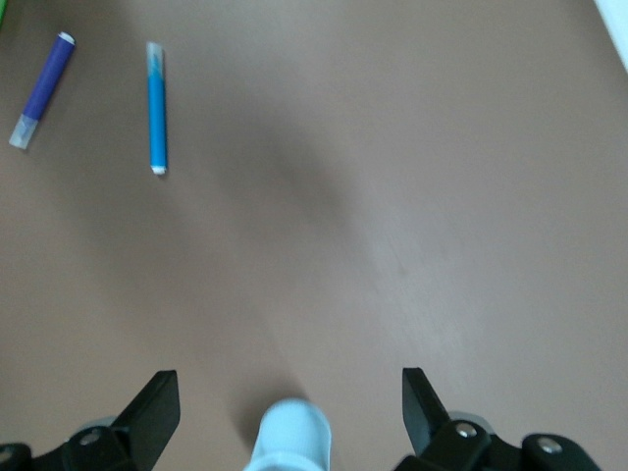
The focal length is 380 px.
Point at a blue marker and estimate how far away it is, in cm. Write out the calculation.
Pixel: (158, 109)
Endpoints: (155, 43), (158, 174)
Span in pixels = √((158 - 155)² + (174 - 43)²) = 131 px
Real span ≈ 13.8 cm
Depth = focal length × real span / span in pixels = 380 × 13.8 / 131 = 40.0 cm
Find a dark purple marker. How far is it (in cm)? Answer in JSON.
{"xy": [42, 90], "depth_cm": 40.0}
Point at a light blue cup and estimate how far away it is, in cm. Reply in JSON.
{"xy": [289, 436], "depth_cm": 35.9}
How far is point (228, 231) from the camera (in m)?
0.410
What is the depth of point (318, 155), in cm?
39.6
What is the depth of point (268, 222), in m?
0.406
